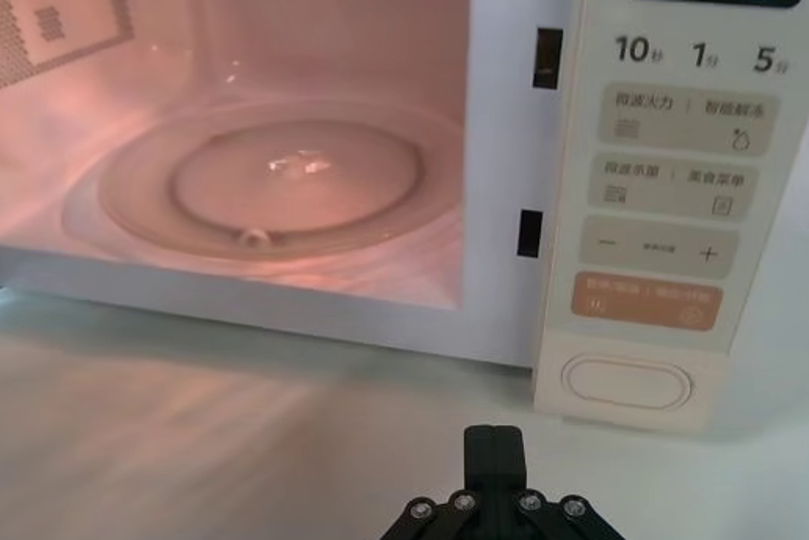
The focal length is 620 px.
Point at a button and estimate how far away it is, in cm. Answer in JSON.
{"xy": [627, 380], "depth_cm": 31.4}
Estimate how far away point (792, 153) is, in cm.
23.8
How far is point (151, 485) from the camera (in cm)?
29.9
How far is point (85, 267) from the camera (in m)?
0.366
